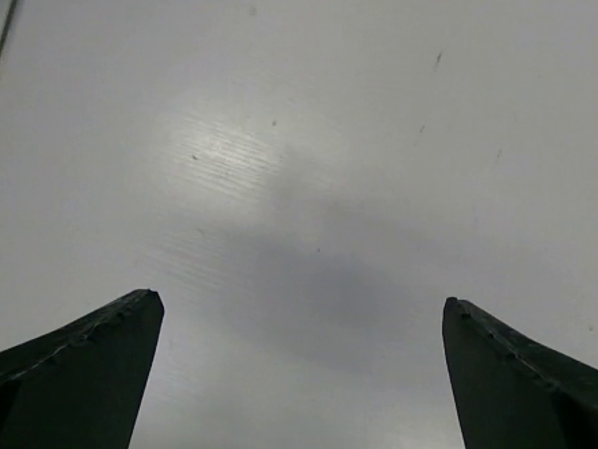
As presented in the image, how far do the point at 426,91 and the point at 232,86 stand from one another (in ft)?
0.478

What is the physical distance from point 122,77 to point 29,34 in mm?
72

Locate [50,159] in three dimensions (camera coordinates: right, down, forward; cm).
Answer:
(-18.3, -4.8, 40.1)

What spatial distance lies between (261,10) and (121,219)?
0.186 meters

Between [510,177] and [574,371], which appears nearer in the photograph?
[574,371]

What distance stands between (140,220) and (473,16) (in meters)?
0.294

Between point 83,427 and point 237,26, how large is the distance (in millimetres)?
347

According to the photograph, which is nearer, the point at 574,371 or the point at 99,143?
the point at 574,371

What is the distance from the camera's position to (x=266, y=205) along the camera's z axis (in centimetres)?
40.7

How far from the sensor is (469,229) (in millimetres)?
412

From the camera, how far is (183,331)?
413 millimetres

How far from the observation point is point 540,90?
1.332 ft

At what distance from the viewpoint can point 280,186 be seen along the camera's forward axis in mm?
406

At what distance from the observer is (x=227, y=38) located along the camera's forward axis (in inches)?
15.68

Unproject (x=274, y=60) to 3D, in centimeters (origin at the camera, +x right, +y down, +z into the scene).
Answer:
(-1.8, -12.1, 40.0)

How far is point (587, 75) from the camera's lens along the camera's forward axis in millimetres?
406

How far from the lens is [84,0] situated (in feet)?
1.293

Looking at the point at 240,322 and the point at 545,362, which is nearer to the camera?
the point at 545,362

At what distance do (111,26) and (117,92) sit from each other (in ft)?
0.155

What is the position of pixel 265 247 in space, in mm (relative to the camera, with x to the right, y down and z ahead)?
(-26, 18, 409)

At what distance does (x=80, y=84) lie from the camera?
0.398 metres
